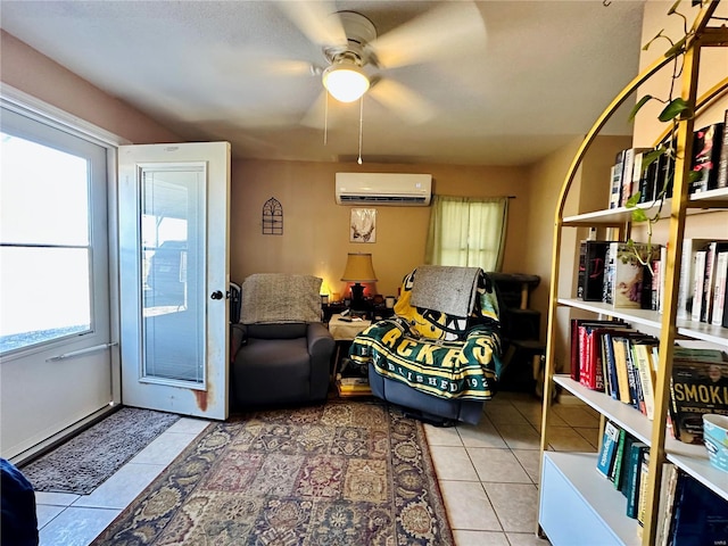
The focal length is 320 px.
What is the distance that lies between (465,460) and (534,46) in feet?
7.48

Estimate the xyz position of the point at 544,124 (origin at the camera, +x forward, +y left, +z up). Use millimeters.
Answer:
(2455, -1380, 1136)

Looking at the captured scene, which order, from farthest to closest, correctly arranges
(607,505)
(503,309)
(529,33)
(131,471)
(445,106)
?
(503,309) → (445,106) → (131,471) → (529,33) → (607,505)

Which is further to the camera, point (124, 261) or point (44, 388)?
point (124, 261)

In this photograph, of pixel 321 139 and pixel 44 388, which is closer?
pixel 44 388

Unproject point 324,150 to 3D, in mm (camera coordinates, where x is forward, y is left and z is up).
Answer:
(3193, 391, 1217)

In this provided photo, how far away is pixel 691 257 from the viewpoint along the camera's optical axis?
0.93 metres

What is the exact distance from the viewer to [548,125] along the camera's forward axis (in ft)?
8.11

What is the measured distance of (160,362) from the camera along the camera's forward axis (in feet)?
7.89

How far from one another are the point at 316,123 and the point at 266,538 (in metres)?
2.60

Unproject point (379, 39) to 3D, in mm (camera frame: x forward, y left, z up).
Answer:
(1526, -73, 1112)

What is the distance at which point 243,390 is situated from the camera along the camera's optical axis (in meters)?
2.38

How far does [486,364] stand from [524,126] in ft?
6.06

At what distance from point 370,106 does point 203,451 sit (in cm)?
247

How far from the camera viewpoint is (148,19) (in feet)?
4.79

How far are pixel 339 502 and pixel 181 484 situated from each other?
0.83 meters

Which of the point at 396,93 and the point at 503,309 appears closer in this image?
the point at 396,93

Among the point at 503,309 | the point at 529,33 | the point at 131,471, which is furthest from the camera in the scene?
the point at 503,309

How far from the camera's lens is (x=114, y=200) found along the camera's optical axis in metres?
2.34

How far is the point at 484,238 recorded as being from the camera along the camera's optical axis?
3.51m

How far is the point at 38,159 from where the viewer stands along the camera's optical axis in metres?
1.87

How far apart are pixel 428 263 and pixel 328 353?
1.60 meters

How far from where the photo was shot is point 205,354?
2273 millimetres
